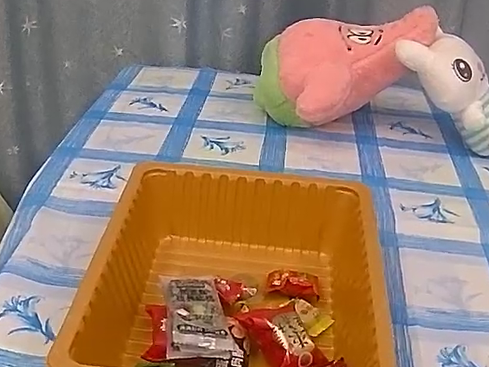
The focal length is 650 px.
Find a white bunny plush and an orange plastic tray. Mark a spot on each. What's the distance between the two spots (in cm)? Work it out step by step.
White bunny plush: at (454, 79), depth ~ 70.8 cm
Orange plastic tray: at (179, 220), depth ~ 60.3 cm
Gap across the image ~ 36.8 cm
Depth gap = 70.8 - 60.3 = 10.5 cm
Distance = sqrt(gap across the image**2 + depth gap**2) = sqrt(36.8**2 + 10.5**2) = 38.3 cm
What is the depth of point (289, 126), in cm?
82.0
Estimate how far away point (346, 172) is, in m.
0.723
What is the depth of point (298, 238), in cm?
59.5
